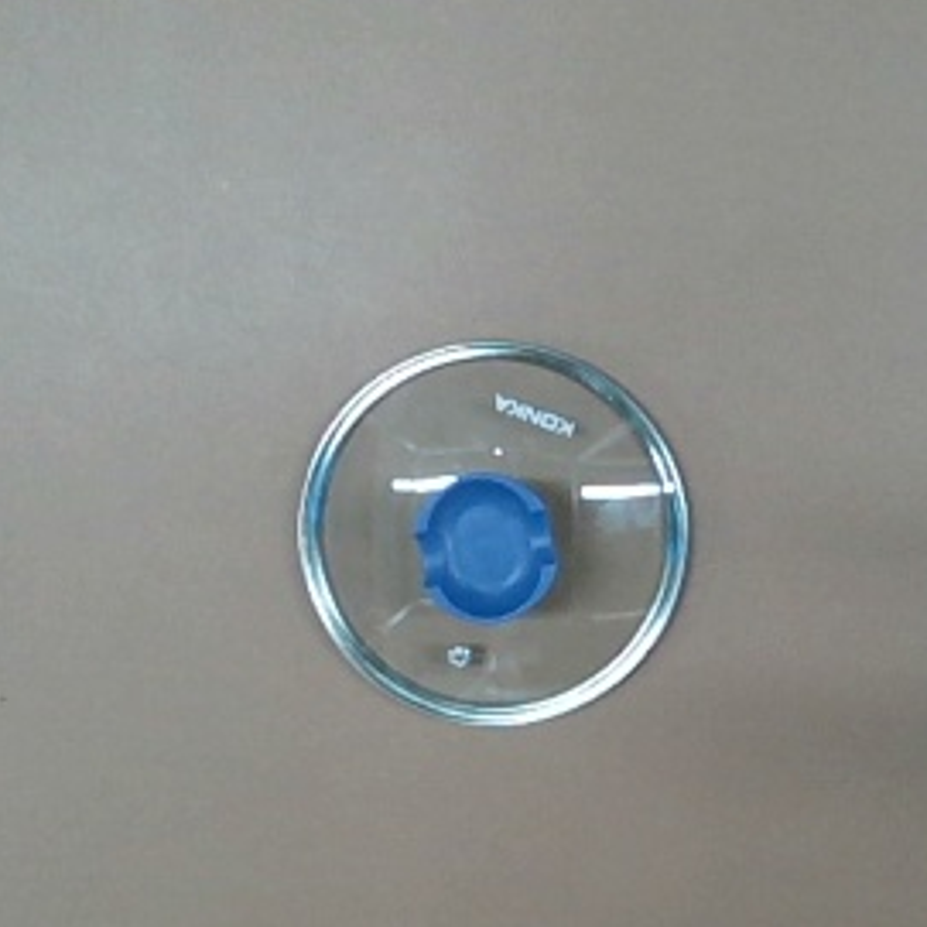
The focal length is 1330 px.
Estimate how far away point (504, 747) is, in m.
0.609
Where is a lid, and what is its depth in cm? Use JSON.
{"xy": [494, 535], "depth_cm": 53.7}
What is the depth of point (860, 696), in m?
0.600
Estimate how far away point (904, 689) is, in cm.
59.9
